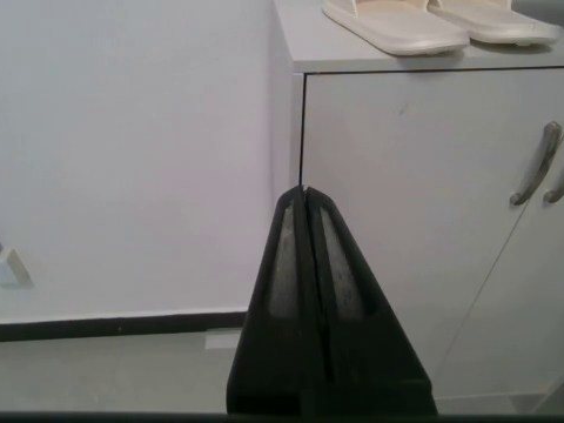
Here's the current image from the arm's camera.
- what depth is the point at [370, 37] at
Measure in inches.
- Close to 11.3 inches.
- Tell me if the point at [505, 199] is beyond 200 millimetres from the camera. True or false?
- True.
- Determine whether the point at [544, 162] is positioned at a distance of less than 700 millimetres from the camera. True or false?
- True.
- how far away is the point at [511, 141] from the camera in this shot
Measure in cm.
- Looks like 34.0 centimetres.
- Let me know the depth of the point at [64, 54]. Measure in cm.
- It's roughly 47.3 centimetres from the lens.
